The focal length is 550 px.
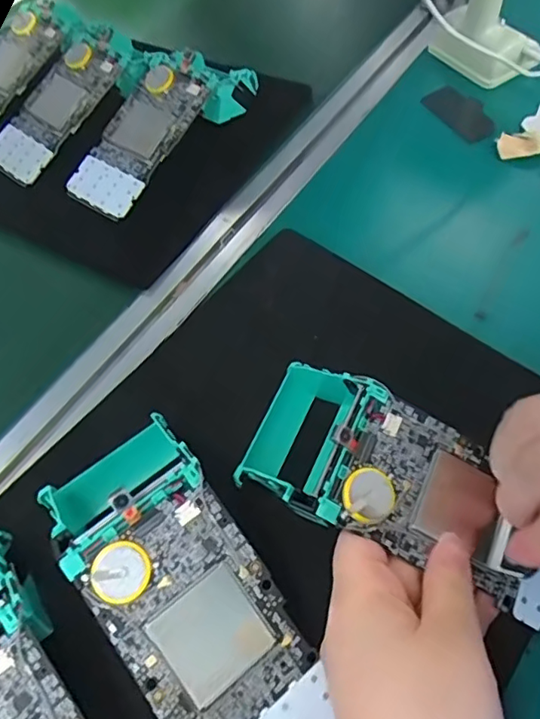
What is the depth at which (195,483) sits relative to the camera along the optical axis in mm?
256

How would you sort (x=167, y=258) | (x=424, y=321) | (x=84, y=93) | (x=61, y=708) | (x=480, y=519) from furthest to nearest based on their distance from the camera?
1. (x=84, y=93)
2. (x=167, y=258)
3. (x=424, y=321)
4. (x=480, y=519)
5. (x=61, y=708)

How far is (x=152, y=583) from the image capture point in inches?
9.67

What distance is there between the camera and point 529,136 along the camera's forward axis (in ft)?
1.363

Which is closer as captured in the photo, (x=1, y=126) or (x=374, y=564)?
(x=374, y=564)

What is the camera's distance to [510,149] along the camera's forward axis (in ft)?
1.365

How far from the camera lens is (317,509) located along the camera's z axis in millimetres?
248

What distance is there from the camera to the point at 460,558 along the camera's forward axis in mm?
244

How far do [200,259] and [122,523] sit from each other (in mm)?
206

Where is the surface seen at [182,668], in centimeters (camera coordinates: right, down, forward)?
(-3.6, 12.9, 23.8)

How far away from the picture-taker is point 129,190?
41.1cm

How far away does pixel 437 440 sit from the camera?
27.0 centimetres

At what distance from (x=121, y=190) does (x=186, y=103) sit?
85 millimetres

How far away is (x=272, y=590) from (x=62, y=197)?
330 millimetres

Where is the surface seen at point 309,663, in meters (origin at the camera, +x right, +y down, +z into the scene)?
(0.017, 0.132, 0.247)

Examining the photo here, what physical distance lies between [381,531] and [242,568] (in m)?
0.065

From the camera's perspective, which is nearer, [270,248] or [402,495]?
[402,495]

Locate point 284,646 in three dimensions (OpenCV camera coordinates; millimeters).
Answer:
(7, 124, 246)

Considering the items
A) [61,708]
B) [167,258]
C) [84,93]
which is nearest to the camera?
[61,708]

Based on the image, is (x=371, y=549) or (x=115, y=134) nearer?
(x=371, y=549)

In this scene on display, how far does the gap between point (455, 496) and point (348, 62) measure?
82.0 cm

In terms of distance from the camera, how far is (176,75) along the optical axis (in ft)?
1.386
